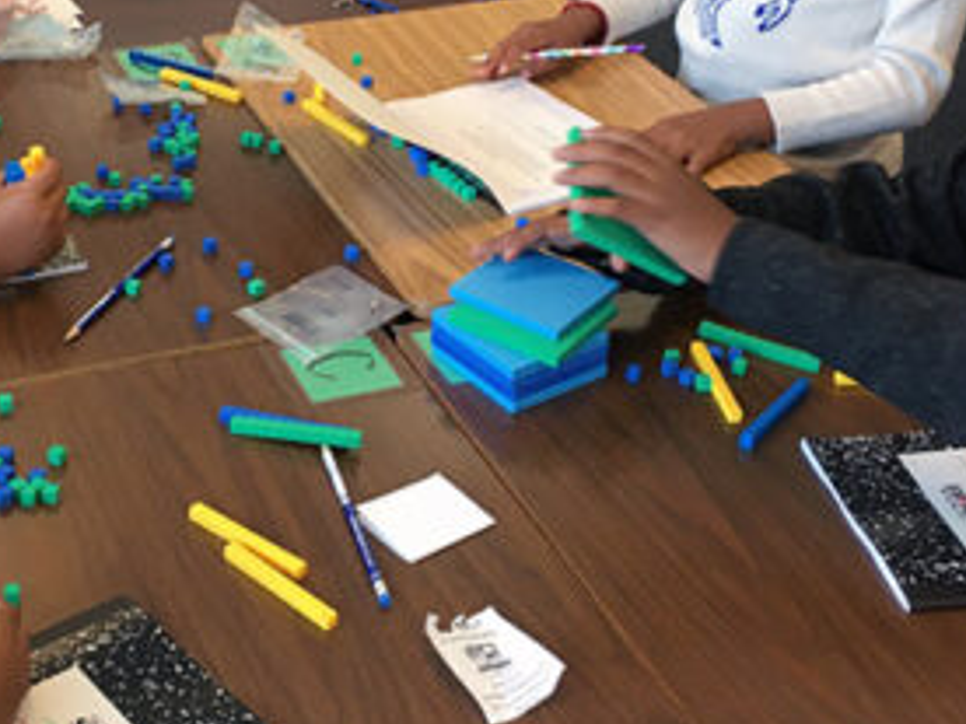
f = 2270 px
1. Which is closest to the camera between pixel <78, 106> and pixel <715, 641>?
pixel <715, 641>
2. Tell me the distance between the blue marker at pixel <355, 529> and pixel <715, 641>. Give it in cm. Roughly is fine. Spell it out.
twenty-two centimetres
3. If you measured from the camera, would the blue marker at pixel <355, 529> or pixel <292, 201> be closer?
the blue marker at pixel <355, 529>
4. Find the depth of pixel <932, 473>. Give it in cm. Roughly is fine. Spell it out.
one hundred thirty-eight centimetres
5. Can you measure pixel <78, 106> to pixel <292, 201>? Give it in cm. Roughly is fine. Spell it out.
twenty-three centimetres
